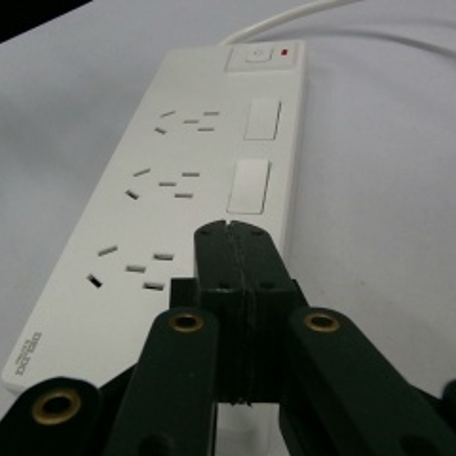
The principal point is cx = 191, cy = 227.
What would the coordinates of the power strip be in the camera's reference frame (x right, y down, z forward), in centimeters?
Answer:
(0.5, -2.7, 18.1)
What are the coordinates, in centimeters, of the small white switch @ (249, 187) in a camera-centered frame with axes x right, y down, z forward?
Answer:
(2.3, -1.6, 16.5)
